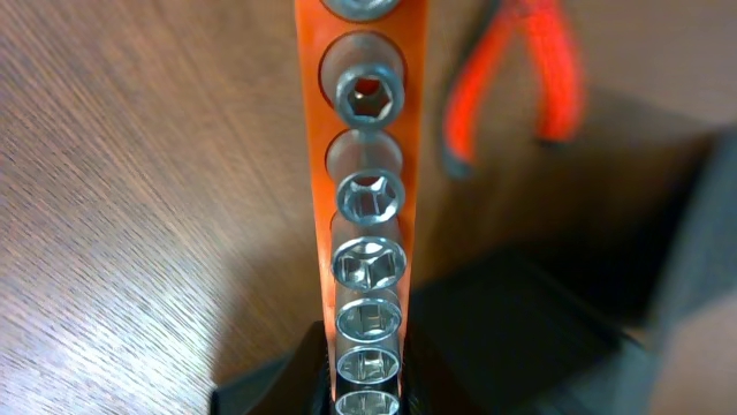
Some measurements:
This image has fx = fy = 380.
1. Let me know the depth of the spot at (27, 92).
11.7 cm
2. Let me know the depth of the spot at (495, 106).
17.6 cm
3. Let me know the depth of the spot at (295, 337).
20.0 cm
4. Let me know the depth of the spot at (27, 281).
14.2 cm
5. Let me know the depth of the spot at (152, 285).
16.0 cm
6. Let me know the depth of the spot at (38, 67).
11.5 cm
